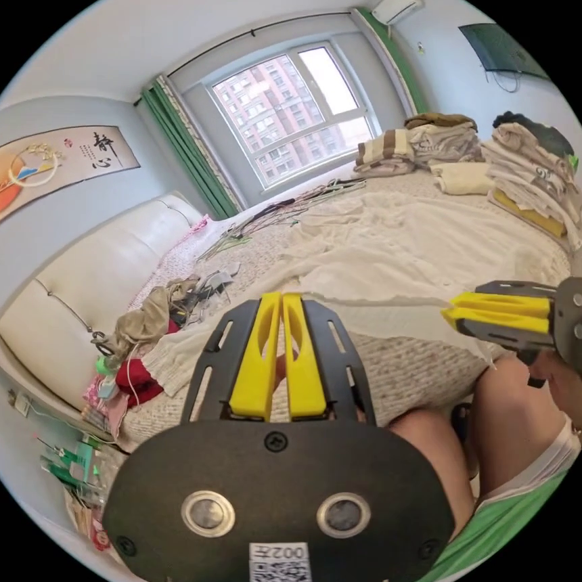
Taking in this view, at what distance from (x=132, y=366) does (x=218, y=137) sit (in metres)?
2.451

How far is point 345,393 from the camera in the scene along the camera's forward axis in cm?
6.4

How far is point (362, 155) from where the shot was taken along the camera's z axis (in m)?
0.842

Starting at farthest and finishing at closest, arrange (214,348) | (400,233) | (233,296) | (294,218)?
1. (294,218)
2. (233,296)
3. (400,233)
4. (214,348)

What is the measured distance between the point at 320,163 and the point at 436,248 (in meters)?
2.273

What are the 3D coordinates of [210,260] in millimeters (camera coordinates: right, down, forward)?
(-445, -171, 990)

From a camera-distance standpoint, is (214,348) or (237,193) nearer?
(214,348)

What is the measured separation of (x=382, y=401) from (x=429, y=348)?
10.2cm

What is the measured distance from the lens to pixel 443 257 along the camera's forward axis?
30.8cm

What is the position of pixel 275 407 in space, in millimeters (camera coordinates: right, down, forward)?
(-23, 182, 265)

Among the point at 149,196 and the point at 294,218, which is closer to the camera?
the point at 294,218

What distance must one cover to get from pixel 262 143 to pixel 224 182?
71.6cm

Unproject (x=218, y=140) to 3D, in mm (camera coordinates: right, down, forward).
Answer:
(-831, -1777, 1744)

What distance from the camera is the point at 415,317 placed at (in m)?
0.265

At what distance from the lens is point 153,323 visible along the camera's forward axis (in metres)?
0.468

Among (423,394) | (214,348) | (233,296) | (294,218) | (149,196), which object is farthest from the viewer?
(149,196)

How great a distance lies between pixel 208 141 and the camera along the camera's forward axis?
65.78 inches

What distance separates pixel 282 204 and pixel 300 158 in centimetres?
149.3

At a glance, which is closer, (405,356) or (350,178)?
(405,356)

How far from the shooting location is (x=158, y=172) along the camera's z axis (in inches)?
58.27

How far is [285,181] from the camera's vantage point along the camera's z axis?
2.073m

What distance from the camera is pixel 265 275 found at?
563 millimetres
